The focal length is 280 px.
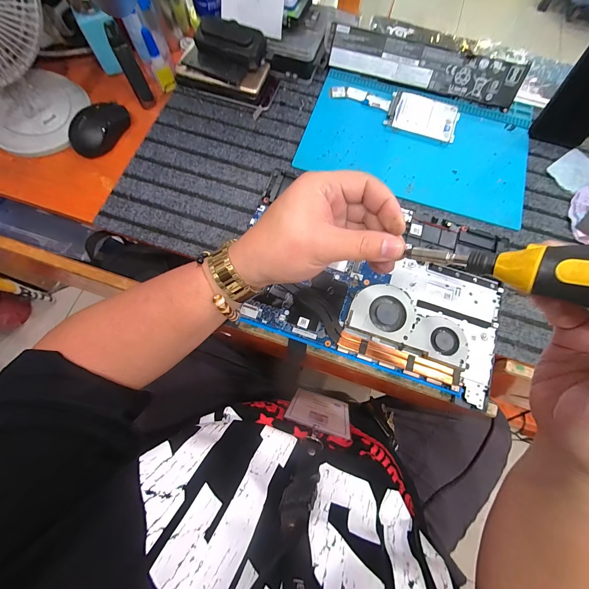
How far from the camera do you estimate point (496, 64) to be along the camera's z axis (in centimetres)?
45.0

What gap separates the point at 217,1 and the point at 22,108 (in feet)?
1.15

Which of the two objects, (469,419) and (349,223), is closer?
(349,223)

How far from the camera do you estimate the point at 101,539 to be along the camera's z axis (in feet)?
0.62

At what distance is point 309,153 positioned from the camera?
0.45 metres

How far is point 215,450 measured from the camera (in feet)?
0.93

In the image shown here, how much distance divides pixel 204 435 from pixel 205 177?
35.3 cm

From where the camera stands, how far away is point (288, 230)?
21.9 cm

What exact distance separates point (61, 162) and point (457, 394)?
0.64 metres

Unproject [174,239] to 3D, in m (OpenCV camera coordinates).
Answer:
(-0.169, -0.077, 0.400)

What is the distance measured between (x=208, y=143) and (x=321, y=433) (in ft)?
1.52

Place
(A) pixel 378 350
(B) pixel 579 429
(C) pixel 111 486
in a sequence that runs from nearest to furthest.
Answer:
(B) pixel 579 429
(C) pixel 111 486
(A) pixel 378 350

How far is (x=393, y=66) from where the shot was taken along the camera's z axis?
474mm

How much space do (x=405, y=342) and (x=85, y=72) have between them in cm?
69.9

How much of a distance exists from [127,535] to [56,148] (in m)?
0.53

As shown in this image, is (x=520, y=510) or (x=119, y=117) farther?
(x=119, y=117)

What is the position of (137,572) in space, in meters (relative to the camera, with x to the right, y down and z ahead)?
(-0.099, 0.175, 0.179)

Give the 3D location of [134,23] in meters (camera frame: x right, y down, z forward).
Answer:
(-0.238, -0.403, 0.424)

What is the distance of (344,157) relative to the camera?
1.466ft

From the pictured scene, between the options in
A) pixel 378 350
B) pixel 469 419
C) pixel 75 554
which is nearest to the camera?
pixel 75 554

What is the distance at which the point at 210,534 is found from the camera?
0.684 ft

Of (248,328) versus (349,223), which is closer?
(349,223)

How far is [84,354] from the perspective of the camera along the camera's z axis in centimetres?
26.1
